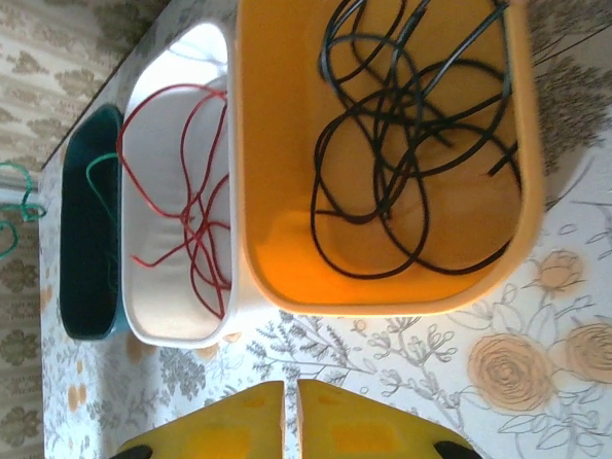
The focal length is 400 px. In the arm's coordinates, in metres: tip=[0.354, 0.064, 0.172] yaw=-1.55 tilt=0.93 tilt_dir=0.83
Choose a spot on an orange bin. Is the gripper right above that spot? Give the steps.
Orange bin: pixel (286, 103)
Where the gripper would land: (502, 345)
Gap right in the image ≈ -0.117 m
Gap up in the image ≈ 0.165 m
Image right, in the arm's axes = (cos(yaw), sin(yaw)) = (cos(-1.55), sin(-1.55)) = (0.021, -1.000)
Image up, in the arm's axes = (-sin(yaw), cos(yaw)) = (1.000, 0.021)
Move = gap right × image right + gap up × image up = -0.117 × (0.021, -1.000) + 0.165 × (1.000, 0.021) = (0.163, 0.120) m
Target = tip + move = (0.354, 0.064) + (0.163, 0.120) = (0.517, 0.184) m
Length of the move = √(0.163² + 0.120²) = 0.202 m
Lined up (within 0.02 m)? 0.202 ≥ 0.02, so no
